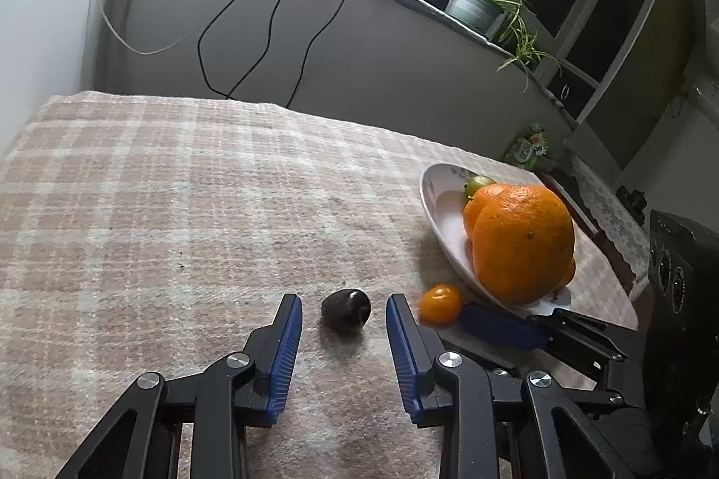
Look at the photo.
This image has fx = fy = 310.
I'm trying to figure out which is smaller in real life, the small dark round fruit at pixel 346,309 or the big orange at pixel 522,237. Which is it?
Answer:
the small dark round fruit
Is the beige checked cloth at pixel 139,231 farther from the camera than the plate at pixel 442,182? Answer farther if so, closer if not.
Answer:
closer
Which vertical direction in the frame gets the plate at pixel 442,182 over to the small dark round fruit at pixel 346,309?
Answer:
down
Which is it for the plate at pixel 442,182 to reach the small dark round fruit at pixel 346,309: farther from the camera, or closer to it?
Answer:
closer
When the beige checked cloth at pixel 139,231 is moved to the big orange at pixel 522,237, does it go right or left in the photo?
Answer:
right
